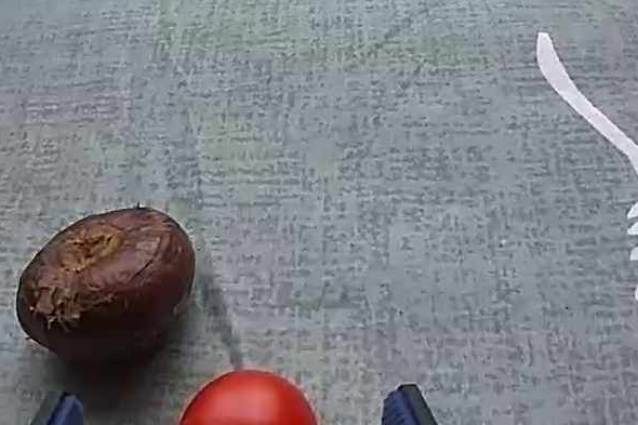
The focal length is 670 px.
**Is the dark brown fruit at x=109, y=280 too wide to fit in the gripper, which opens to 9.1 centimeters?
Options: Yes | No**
No

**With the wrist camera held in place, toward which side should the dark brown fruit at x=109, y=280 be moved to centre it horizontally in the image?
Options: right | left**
right

